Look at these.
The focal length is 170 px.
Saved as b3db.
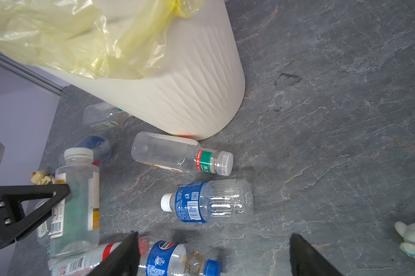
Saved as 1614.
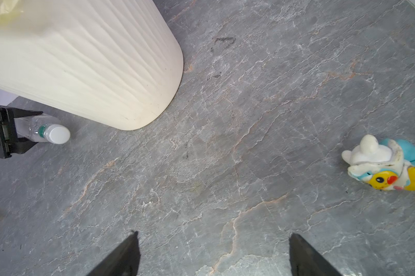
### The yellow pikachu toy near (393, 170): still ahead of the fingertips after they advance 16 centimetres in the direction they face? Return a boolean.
False

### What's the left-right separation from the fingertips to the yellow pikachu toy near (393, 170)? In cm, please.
16.3 right

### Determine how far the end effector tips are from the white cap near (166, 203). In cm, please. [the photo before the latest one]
24.0

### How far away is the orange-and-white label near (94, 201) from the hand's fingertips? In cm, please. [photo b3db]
26.9

